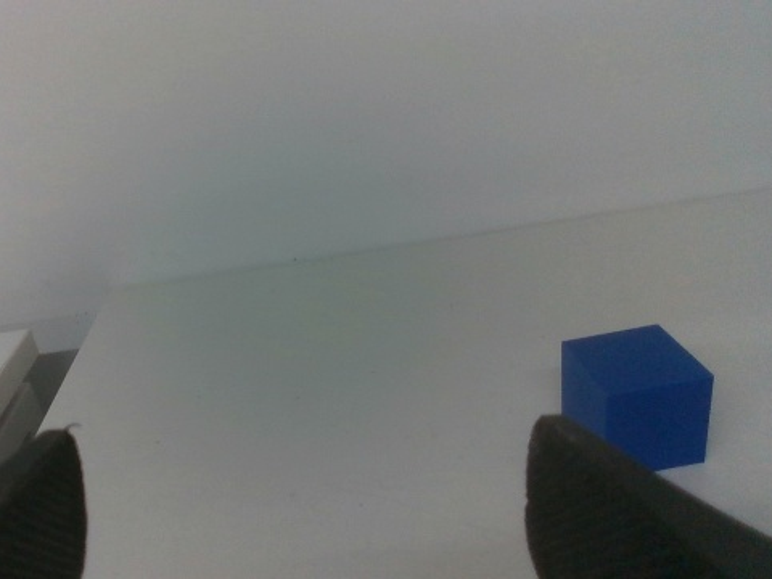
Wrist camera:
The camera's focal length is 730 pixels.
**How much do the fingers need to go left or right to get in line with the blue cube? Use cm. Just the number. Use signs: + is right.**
+15.8

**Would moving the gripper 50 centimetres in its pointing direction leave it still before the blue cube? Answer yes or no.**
No.

